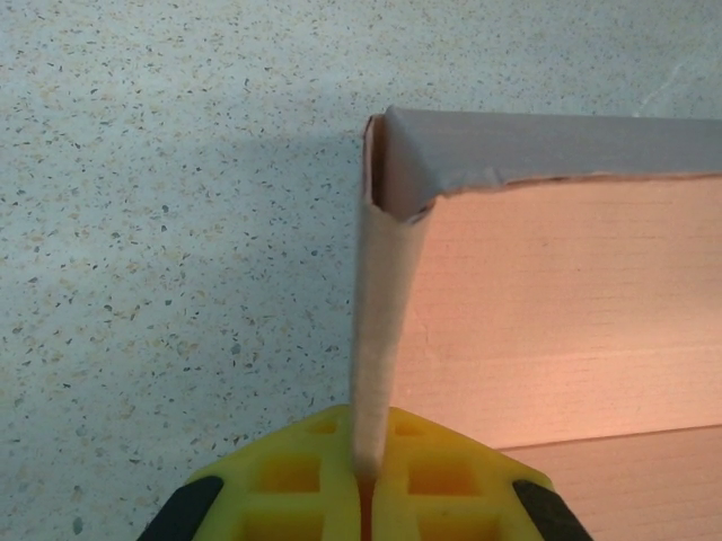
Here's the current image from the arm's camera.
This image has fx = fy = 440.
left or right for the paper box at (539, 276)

right

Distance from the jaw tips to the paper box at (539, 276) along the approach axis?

1.9 centimetres

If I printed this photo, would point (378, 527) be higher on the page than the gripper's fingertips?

no

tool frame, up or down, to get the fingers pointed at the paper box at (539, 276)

up

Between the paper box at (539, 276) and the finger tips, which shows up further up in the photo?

the paper box at (539, 276)

